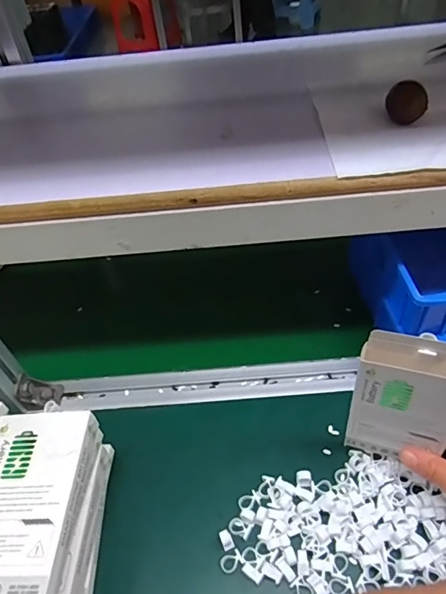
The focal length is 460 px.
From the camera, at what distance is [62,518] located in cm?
31.8

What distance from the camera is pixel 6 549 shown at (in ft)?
1.008

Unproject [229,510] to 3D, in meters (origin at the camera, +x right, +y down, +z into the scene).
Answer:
(0.006, 0.185, 0.394)

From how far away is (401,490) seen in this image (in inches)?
14.96

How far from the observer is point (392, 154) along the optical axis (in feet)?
1.172

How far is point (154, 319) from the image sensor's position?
2.279 ft

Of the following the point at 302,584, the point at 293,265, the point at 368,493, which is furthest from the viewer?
the point at 293,265

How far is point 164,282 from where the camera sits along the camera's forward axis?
27.08 inches

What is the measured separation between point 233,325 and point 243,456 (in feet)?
0.923

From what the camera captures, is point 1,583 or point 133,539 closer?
point 1,583

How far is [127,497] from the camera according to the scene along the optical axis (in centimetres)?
41.2

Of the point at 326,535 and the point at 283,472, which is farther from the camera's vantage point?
the point at 283,472

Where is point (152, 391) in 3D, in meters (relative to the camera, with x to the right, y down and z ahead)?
(-0.076, 0.103, 0.500)

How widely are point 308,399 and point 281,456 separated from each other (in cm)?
6.7

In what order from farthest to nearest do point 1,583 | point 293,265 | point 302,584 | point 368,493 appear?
1. point 293,265
2. point 368,493
3. point 302,584
4. point 1,583

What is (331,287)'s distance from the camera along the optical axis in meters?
0.610

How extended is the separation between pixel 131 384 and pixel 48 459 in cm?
16.6

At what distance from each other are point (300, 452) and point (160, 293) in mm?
346

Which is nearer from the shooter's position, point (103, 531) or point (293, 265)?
point (103, 531)

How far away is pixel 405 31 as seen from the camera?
20.36 inches

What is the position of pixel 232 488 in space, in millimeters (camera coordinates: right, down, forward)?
(9, 171, 407)

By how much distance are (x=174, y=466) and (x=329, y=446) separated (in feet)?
0.481

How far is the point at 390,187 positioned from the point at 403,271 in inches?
3.85
